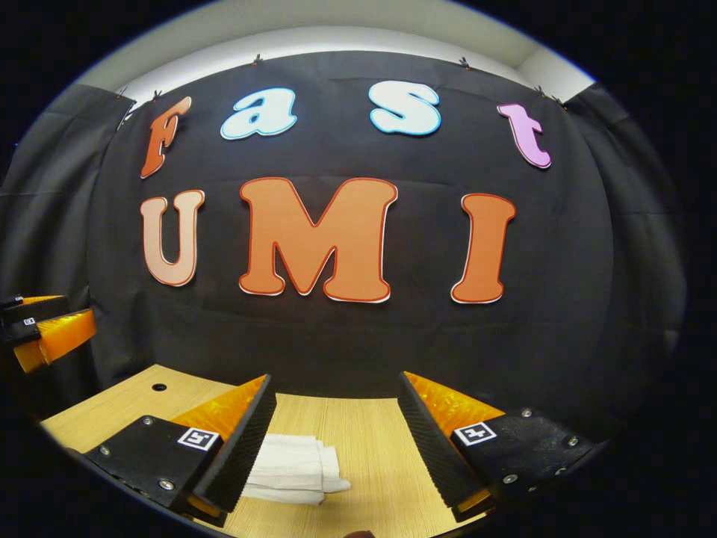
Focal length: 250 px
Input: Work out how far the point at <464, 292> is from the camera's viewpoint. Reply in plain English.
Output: In this image, the depth of the point at <464, 292> is roughly 22.2 inches.
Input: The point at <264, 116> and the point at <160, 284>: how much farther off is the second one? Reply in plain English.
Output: In this image, the point at <160, 284> is behind the point at <264, 116> by roughly 3.3 inches.
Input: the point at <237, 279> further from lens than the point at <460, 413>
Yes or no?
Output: yes
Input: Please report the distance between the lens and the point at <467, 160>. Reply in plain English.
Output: Along the camera's viewing axis, the point at <467, 160> is 20.5 inches out.
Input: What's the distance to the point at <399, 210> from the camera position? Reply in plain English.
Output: The photo places the point at <399, 210> at a depth of 21.5 inches.
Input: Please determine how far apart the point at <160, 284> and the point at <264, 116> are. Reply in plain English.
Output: The segment joining the point at <160, 284> and the point at <264, 116> has a length of 27.2 inches.
